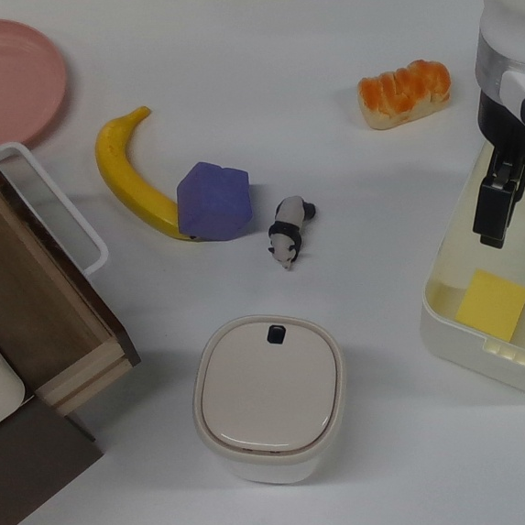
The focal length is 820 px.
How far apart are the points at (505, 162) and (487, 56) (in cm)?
10.8
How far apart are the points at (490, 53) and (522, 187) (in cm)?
14.5
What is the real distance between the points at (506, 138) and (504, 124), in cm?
1.6
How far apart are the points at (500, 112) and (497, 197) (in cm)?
7.2
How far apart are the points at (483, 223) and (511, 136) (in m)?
0.086
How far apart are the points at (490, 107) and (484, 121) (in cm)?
2.1
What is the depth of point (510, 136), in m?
0.656
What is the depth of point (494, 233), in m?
0.705
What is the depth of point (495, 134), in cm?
66.6
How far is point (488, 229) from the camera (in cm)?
70.7
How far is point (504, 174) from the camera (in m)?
0.679
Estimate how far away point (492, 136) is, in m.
0.672
